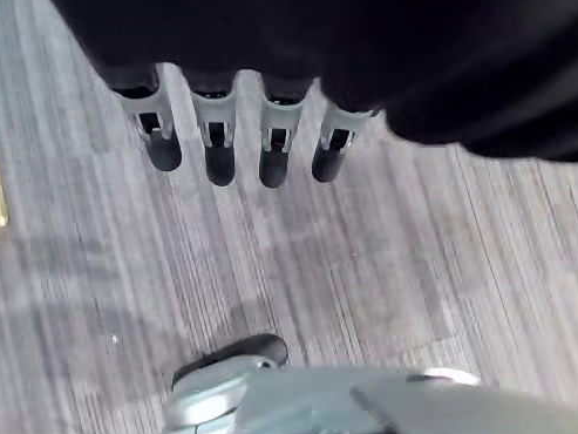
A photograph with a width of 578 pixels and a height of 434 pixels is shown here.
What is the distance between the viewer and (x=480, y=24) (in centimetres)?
6.7

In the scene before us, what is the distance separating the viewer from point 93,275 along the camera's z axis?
0.552m

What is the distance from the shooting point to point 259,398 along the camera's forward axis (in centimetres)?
12.9

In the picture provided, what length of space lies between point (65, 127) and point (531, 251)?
2.833ft

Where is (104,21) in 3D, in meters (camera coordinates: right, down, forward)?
(-0.031, -0.033, 0.064)

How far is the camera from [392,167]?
0.696 meters

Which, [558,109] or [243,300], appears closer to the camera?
[558,109]

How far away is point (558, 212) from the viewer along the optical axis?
2.478ft

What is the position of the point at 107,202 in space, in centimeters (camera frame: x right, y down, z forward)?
(-29.6, -2.4, 58.4)

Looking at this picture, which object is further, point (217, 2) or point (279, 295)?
point (279, 295)

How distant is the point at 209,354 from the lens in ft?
1.848

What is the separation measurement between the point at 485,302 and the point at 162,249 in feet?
1.917

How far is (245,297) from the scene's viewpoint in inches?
23.60

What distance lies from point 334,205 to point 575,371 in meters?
0.544

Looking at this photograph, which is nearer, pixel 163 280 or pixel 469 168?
pixel 163 280

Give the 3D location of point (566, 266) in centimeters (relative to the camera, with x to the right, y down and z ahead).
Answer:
(52.9, 9.9, 73.4)

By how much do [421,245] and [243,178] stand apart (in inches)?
13.45

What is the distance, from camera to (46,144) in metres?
0.587

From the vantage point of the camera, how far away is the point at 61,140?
0.595m

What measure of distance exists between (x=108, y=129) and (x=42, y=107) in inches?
4.27

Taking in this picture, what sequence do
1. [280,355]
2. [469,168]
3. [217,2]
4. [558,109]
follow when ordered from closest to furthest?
[217,2] < [558,109] < [280,355] < [469,168]

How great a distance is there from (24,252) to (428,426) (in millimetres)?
636

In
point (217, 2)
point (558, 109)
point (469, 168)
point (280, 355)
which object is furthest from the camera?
point (469, 168)
